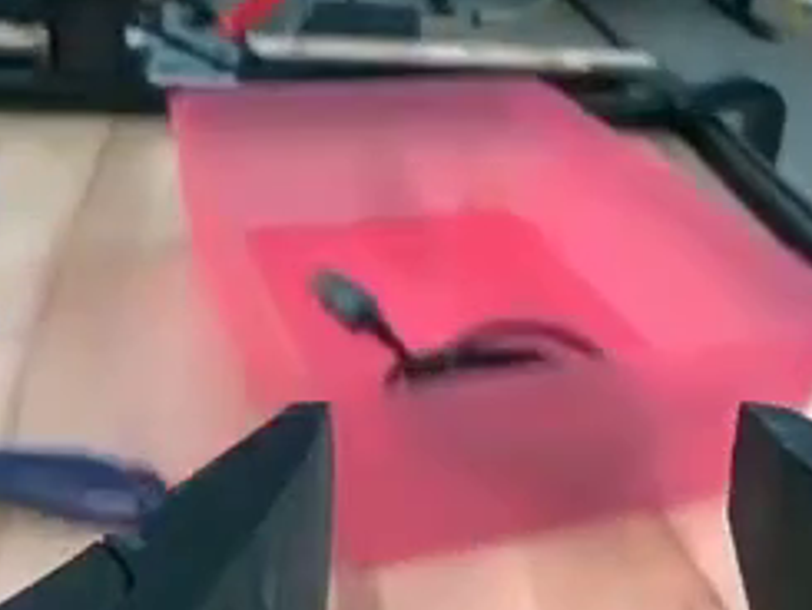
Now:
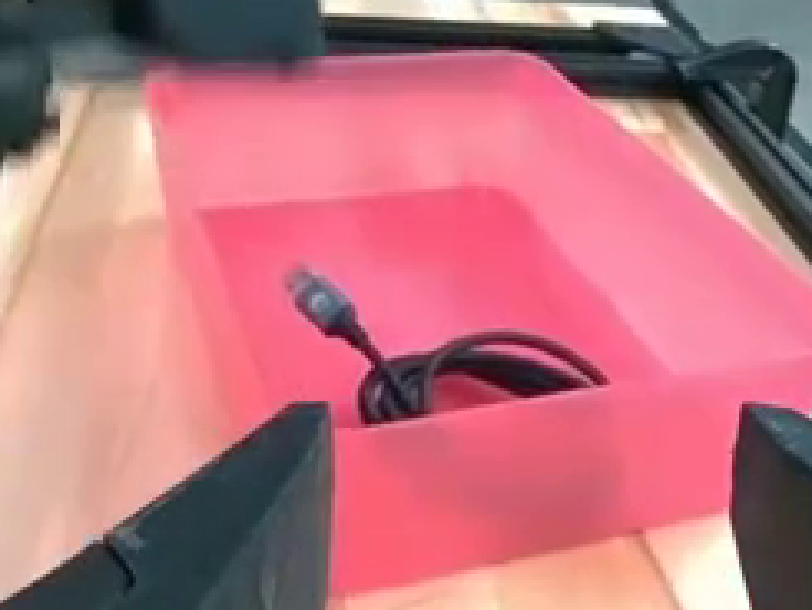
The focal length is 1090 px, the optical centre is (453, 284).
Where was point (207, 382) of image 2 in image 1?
[235, 381]
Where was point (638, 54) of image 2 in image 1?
[633, 90]
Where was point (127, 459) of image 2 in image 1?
[161, 450]
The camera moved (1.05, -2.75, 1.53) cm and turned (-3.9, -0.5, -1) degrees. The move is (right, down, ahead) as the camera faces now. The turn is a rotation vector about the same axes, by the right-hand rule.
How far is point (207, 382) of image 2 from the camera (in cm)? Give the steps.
Match in image 1: (235, 381)
Lens distortion: small
With the camera's turn undone = (235, 381) rotated by (3.9, 0.5, 1) degrees = (245, 303)
Parallax in y = 303 - 382 = -79 px
Pixels from centre = 303 - 284 = 19 px
Depth = (focal length * move down - pixels from centre * move ahead) / parallax = (1090 * (-2.75) - 19 * 1.53) / (-79) = (-2997.5 - 29.07) / (-79) = -3026.57 / (-79) = 38.3 cm
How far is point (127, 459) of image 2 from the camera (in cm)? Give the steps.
Match in image 1: (161, 450)
Lens distortion: small
With the camera's turn undone = (161, 450) rotated by (3.9, 0.5, 1) degrees = (171, 369)
Parallax in y = 369 - 459 = -90 px
Pixels from centre = 369 - 284 = 85 px
Depth = (focal length * move down - pixels from centre * move ahead) / parallax = (1090 * (-2.75) - 85 * 1.53) / (-90) = (-2997.5 - 130.05) / (-90) = -3127.55 / (-90) = 34.8 cm
